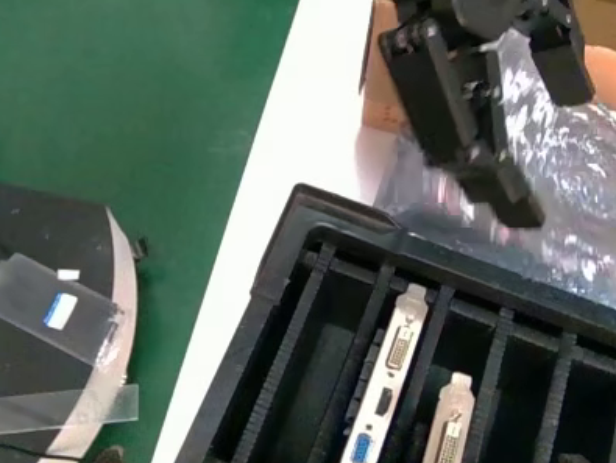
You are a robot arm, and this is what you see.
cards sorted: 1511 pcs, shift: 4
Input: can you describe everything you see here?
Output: a black gripper hangs over a black slotted bin holding computer cards with metal brackets, two of them easy to see. behind it there's crinkly clear plastic and something brown that looks like cardboard. off to the left is a green floor and a dark rounded surface with clear plastic pieces on it.
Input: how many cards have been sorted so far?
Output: 1511 pcs
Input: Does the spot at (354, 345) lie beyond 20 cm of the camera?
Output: yes
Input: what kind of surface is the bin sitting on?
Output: it looks like a white tabletop, with a green floor below.
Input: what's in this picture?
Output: a robot gripper above a black divided bin with some computer expansion cards standing in its slots.
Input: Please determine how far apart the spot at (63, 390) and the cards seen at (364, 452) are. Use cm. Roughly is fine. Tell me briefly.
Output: Looks like 72 cm.
